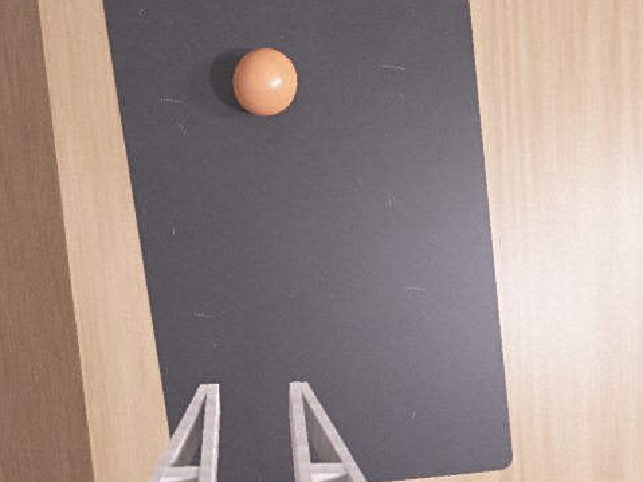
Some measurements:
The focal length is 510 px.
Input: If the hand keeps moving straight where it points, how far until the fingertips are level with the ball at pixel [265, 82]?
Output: 25.2 centimeters
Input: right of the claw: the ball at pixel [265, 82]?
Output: yes
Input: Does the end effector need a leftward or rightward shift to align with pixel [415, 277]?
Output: right
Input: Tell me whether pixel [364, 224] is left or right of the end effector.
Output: right
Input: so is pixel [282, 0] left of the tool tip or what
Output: no
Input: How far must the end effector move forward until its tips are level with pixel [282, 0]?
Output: 31.9 centimeters
